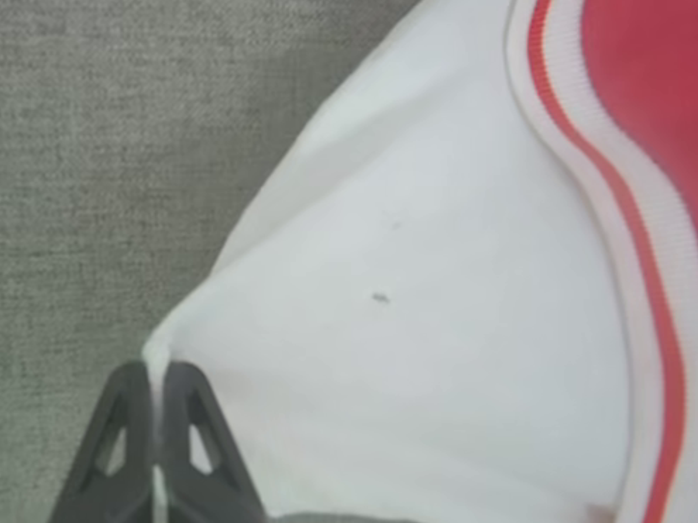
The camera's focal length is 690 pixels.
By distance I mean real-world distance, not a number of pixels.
Please compute the straight-line distance between point (33, 147) and point (45, 123).
0.5 cm.
What distance is point (3, 382) from the camera at?
A) 104.3 cm
B) 50.9 cm
C) 24.9 cm
D) 12.2 cm
D)
Distance of point (133, 254) relative to point (3, 382)?
A) 10.0 cm
B) 6.0 cm
C) 3.6 cm
C)
What is the distance between the camera and point (33, 147)?
A) 56.6 cm
B) 26.3 cm
C) 12.2 cm
C)
Give me the direct distance from point (210, 233) to point (137, 127).
A) 4.0 cm
B) 2.5 cm
B)
Find the distance between point (137, 127) and the camera.
A) 13.0 cm
B) 19.6 cm
A)
Distance of point (133, 254) from the lens?
A) 6.8 cm
B) 13.1 cm
B)
